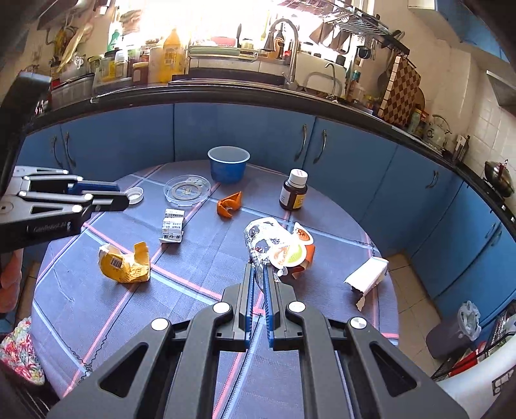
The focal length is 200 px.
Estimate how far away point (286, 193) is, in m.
0.341
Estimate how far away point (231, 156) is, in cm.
41.8
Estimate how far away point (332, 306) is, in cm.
22.3
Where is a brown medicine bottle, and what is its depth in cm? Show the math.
Position in the image: (294, 188)
Opposite edges: (287, 210), (300, 169)
Apparent size = sqrt((300 - 287)^2 + (210 - 169)^2) = 43 px
Physical size ≈ 7.6 cm
Distance = focal length * physical size / apparent size = 200 * 7.6 / 43 = 35.3 cm
